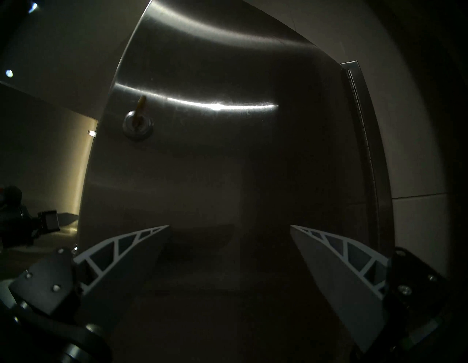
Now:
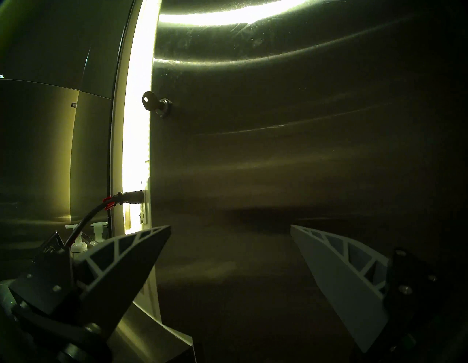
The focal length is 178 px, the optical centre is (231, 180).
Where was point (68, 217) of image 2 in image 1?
[71, 230]
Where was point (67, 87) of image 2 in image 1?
[86, 116]
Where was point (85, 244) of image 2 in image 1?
hidden
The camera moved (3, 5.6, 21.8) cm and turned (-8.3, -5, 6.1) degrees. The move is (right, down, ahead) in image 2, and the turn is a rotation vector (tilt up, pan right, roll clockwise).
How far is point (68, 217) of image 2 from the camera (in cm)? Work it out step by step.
Same point in image 1: (71, 230)
Lens distortion: too large to triangulate
Depth ~ 80.9 cm
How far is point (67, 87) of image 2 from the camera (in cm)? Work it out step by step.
Same point in image 1: (86, 116)
Lens distortion: too large to triangulate
Depth ~ 78.3 cm
